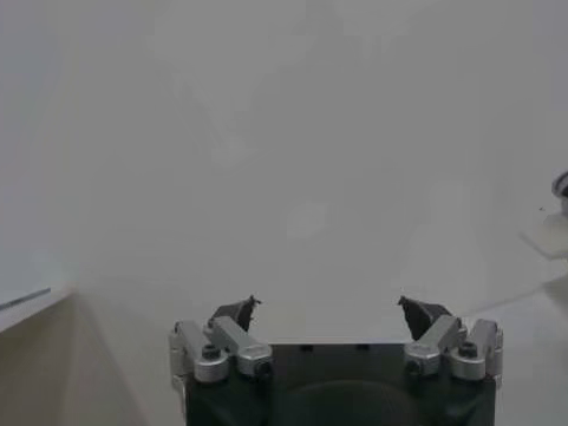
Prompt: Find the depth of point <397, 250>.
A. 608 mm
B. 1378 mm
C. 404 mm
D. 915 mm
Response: A.

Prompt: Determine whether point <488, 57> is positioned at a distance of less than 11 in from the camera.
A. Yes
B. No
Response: B.

